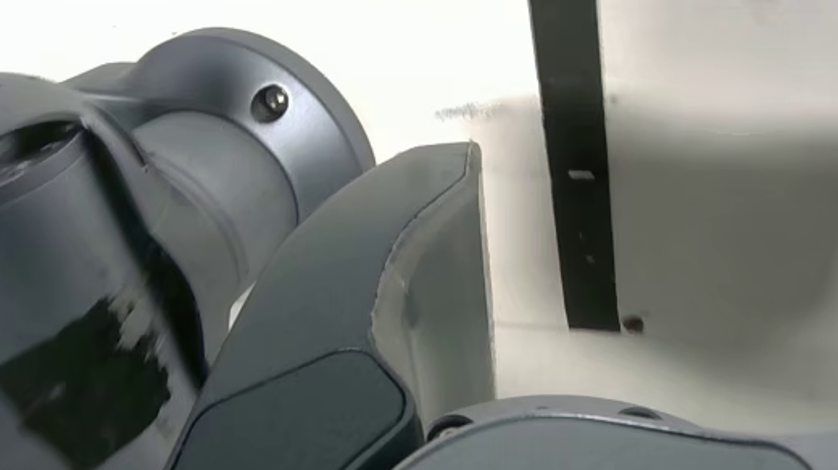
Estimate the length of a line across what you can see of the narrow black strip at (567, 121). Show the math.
Real span ≈ 1.9 cm
Opposite edges: (543, 124), (603, 119)
Apparent span = √((603 - 543)² + (124 - 119)²) = 60 px
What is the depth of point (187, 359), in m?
0.17
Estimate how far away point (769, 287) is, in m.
0.21
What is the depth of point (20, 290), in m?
0.13
